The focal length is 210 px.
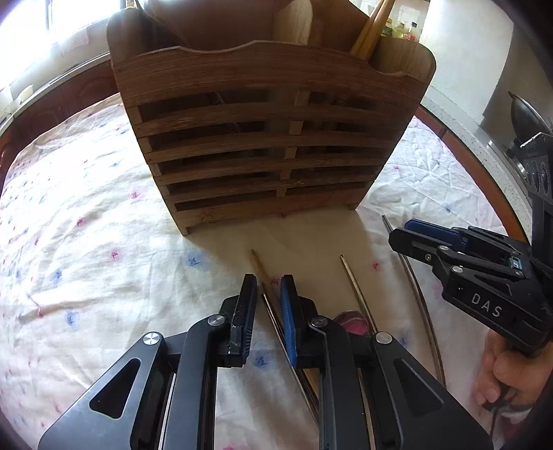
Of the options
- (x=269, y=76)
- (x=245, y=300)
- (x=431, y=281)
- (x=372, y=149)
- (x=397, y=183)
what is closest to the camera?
(x=269, y=76)

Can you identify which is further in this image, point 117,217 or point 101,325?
point 117,217

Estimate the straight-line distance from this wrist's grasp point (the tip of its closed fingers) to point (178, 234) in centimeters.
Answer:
6.7

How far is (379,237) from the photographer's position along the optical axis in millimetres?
152

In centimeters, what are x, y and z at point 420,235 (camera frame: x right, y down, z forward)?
(10.8, 0.6, 12.1)

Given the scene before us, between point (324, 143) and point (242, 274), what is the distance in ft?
0.290

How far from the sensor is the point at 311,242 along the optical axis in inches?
5.68

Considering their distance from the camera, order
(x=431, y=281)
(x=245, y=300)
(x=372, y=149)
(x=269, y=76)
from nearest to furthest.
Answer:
(x=269, y=76) → (x=245, y=300) → (x=372, y=149) → (x=431, y=281)

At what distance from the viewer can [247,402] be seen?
0.087 metres

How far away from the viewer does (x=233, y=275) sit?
0.127m

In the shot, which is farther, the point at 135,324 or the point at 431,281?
the point at 431,281

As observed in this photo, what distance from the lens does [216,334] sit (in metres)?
0.069

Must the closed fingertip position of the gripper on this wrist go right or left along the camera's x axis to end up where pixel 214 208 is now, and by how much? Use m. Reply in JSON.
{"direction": "left", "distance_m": 0.030}

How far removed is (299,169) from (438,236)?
0.121 meters

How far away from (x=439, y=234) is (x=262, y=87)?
0.520 feet

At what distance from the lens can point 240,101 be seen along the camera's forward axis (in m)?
0.072

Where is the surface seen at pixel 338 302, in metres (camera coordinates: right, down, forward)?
(0.046, 0.047, 0.123)

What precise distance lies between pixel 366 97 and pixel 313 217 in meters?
0.095

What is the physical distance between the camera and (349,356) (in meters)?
0.054

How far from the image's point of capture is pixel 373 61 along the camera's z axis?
0.298ft

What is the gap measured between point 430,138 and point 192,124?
1.283ft

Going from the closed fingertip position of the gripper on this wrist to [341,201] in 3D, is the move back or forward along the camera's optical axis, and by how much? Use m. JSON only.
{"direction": "forward", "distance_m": 0.021}

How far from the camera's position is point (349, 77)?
6.8 centimetres

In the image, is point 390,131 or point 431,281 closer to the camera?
point 390,131

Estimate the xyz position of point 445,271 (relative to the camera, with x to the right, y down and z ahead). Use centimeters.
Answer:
(10.2, 2.5, 8.7)

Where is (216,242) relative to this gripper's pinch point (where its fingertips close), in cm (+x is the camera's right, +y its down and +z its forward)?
(-3.2, -2.5, 0.7)

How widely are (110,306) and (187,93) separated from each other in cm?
12.9
